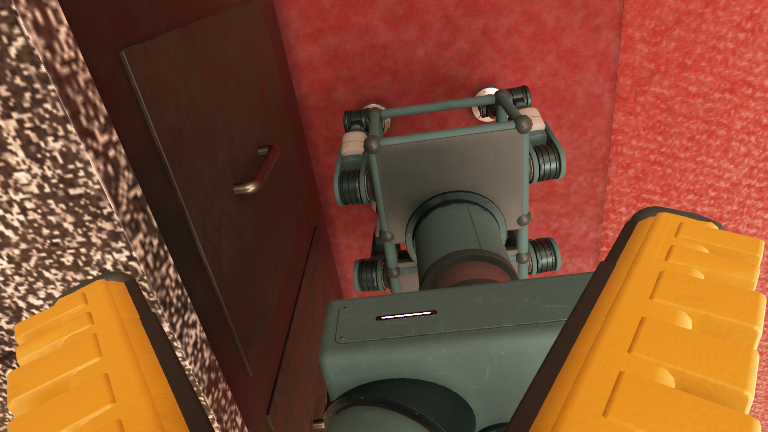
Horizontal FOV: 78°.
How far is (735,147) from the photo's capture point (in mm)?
1351

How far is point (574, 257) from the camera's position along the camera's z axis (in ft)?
5.07

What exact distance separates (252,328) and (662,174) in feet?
4.12

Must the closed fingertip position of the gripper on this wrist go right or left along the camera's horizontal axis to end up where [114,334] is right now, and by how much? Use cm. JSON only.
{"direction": "left", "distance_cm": 5.1}

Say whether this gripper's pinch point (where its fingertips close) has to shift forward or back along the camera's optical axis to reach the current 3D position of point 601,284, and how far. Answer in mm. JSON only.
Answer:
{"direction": "back", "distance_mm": 31}

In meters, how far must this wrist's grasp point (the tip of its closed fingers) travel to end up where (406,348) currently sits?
0.38

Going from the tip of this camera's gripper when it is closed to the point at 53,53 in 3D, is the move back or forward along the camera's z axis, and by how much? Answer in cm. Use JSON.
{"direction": "forward", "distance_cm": 24.7}

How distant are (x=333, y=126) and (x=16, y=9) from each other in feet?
3.31

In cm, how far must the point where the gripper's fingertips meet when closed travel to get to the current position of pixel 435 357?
38.7

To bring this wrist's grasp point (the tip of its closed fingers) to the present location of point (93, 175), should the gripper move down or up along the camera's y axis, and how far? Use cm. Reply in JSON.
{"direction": "up", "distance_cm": 5.3}

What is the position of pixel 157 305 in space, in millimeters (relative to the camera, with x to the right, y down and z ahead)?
(-225, 89, 467)

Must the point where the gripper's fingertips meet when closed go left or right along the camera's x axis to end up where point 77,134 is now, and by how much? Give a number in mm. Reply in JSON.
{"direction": "left", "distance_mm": 247}

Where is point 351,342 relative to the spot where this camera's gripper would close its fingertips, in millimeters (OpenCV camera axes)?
(-33, 114, 378)

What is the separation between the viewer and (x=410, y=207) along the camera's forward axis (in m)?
0.89

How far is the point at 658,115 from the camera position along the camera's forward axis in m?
1.31

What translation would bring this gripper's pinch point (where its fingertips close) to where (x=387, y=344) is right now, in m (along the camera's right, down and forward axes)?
(0.004, 0.114, 0.369)

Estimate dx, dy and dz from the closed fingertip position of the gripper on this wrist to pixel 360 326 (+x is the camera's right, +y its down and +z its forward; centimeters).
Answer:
(-2.5, 10.2, 39.6)

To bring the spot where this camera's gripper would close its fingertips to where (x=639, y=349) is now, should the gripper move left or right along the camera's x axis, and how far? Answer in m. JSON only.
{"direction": "right", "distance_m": 0.038}

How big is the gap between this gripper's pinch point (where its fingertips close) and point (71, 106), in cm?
37.5

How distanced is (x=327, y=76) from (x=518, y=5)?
51.7 centimetres
